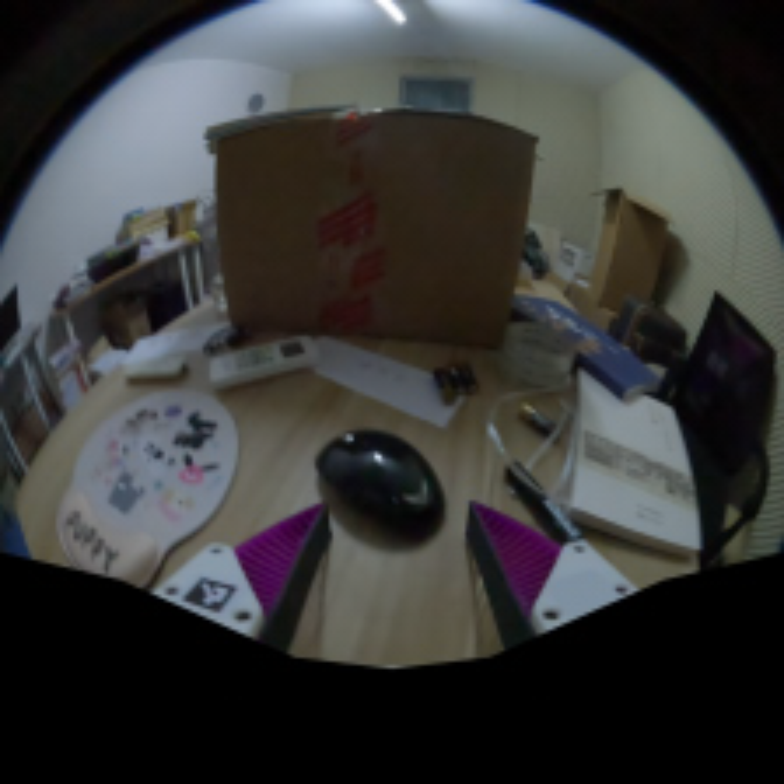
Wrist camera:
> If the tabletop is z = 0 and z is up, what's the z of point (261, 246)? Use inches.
About 5.3 inches
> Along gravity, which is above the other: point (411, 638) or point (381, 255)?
Point (381, 255)
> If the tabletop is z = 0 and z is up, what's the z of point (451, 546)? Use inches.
About 0.0 inches
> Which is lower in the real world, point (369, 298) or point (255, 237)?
Point (369, 298)
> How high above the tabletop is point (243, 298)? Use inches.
About 2.2 inches
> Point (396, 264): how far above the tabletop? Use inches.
About 4.3 inches
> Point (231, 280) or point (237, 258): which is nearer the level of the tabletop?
Point (231, 280)
